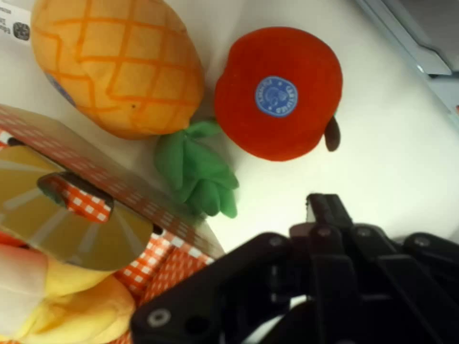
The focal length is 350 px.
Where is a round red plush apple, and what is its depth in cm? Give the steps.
Location: (279, 96)
Endpoints: (274, 160), (282, 27)
Size in pixels = √((282 − 274)² + (160 − 27)²) = 133 px
True size ≈ 7.5 cm
Depth = focal length × true size ÷ size in pixels = 350 × 7.5 ÷ 133 = 19.7 cm
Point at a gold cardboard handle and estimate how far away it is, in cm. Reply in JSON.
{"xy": [55, 231], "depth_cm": 15.0}
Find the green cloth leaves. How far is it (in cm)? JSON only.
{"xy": [203, 172], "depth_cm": 23.4}
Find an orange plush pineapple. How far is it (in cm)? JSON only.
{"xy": [117, 71], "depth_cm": 17.8}
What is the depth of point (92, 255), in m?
0.152
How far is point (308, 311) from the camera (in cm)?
9.0
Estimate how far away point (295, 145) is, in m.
0.201
